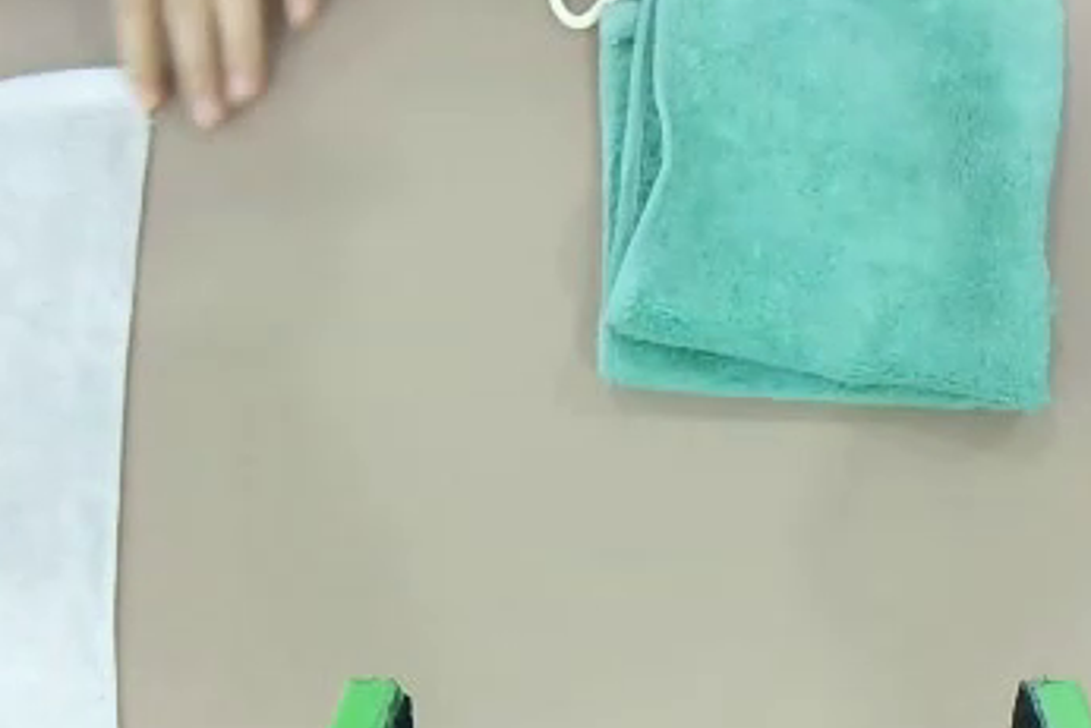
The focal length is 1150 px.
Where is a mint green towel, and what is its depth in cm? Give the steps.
Pixel: (830, 105)
Edge pixels: (603, 156), (1047, 176)
Size in pixels = √((1047 − 603)² + (176 − 156)²) = 444 px
Real size ≈ 17.1 cm
Distance = focal length × real size ÷ size in pixels = 1150 × 17.1 ÷ 444 = 44.3 cm
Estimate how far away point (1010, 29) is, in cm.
40.8
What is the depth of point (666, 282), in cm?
41.9
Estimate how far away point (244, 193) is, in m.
0.460
